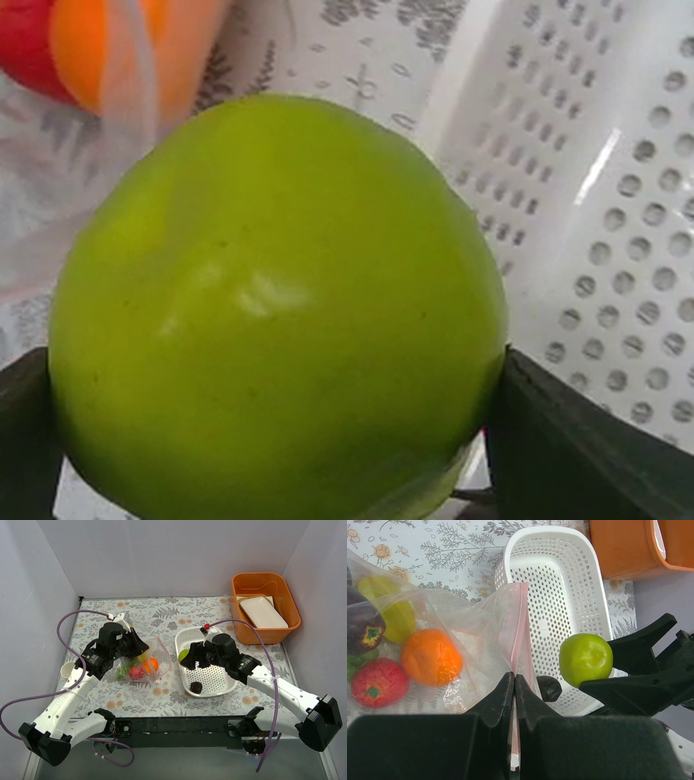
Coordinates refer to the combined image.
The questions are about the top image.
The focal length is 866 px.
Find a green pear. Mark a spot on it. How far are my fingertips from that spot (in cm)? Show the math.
Where the fingertips would meet: pixel (278, 368), depth ~ 14.9 cm
Green pear: pixel (275, 319), depth ~ 10.8 cm
Forward = object depth - fingertip depth = 10.8 - 14.9 = -4.1 cm
Right of the fingertips ~ 0.0 cm
Down from the fingertips ~ -1.1 cm
Straight-line distance = sqrt(forward**2 + right**2 + down**2) = sqrt((-4.1)**2 + 0.0**2 + (-1.1)**2) = 4.2 cm
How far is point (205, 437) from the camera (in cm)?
11.1
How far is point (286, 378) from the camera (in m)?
0.109
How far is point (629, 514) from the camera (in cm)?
8.6
